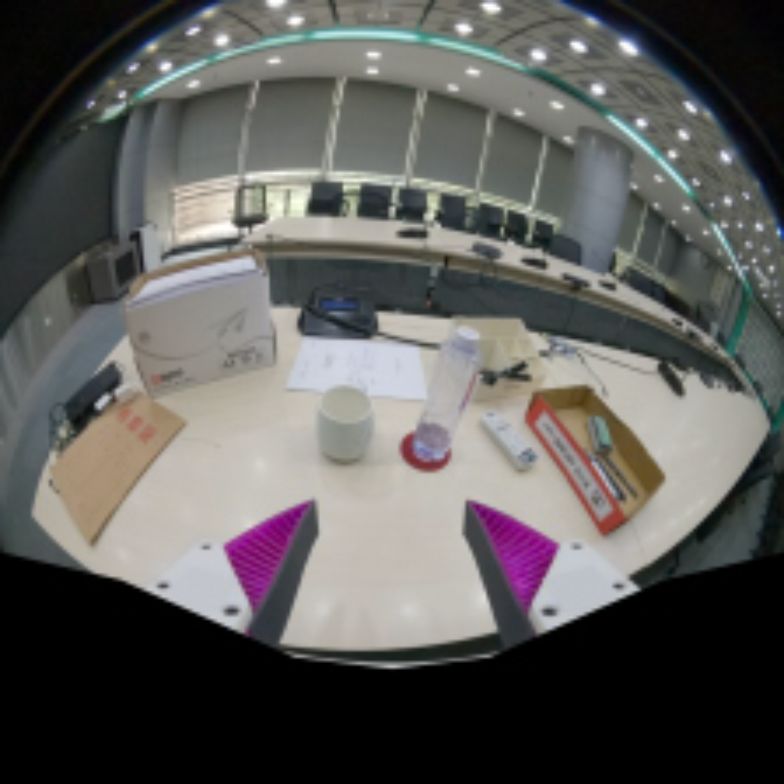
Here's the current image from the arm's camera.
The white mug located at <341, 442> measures 0.077m across.
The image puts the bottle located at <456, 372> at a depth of 0.402m.
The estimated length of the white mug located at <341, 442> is 0.117m.
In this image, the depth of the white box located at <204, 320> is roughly 0.490m.
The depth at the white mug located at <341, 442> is 0.447m.
